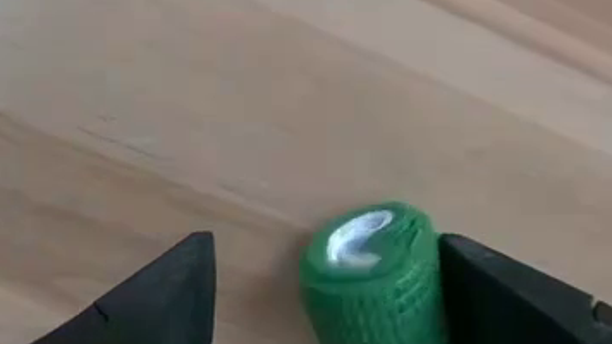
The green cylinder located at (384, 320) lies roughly 0.7 inches from the fingertips.
